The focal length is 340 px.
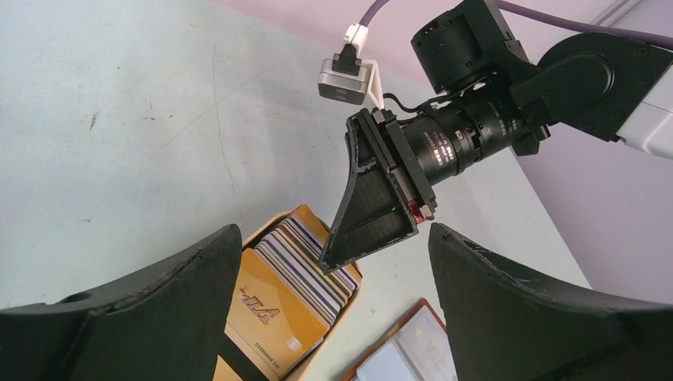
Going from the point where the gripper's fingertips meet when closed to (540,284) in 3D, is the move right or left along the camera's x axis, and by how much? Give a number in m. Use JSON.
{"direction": "right", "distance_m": 0.050}

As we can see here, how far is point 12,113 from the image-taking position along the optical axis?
0.273 meters

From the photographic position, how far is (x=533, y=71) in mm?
240

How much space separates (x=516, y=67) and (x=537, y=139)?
61 mm

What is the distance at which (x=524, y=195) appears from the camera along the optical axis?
699 mm

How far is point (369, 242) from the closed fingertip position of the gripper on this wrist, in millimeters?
121

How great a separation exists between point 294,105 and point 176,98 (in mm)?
155

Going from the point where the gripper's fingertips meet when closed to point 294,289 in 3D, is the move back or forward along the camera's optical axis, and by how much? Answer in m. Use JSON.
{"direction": "forward", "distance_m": 0.113}

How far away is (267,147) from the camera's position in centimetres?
39.9

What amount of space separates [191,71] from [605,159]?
77.1 cm

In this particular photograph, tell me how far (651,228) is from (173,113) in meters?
0.801

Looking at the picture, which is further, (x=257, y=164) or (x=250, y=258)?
(x=257, y=164)

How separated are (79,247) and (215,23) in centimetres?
35.7

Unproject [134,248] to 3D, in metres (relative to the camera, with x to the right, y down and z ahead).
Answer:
(-0.160, 0.045, 0.266)

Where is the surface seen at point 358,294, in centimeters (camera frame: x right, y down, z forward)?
(1.8, 9.0, 29.9)

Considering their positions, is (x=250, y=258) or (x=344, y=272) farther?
(x=344, y=272)

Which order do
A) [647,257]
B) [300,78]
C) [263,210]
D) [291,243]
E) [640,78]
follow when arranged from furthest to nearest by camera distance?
[647,257] > [300,78] > [263,210] > [291,243] > [640,78]

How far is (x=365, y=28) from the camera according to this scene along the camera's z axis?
267 mm

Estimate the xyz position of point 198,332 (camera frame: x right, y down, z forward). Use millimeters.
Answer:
(-43, 43, 103)

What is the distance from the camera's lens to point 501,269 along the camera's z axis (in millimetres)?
92

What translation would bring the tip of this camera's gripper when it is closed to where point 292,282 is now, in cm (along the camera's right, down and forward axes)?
(-3.4, 5.3, 11.7)

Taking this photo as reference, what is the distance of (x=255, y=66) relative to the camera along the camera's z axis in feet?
1.539

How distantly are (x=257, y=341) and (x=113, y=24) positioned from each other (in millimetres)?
376

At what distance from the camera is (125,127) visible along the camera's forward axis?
31.7cm

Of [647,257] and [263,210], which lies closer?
[263,210]

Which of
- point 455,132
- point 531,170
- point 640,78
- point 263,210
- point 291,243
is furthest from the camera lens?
point 531,170

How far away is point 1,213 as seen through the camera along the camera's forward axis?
9.20 inches
